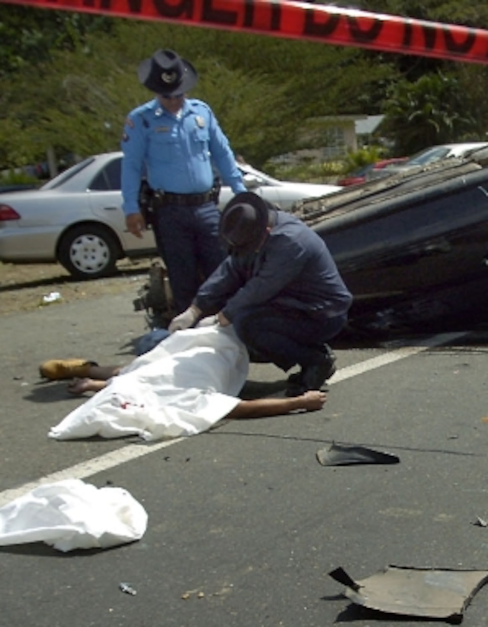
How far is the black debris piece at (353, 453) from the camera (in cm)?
524.2
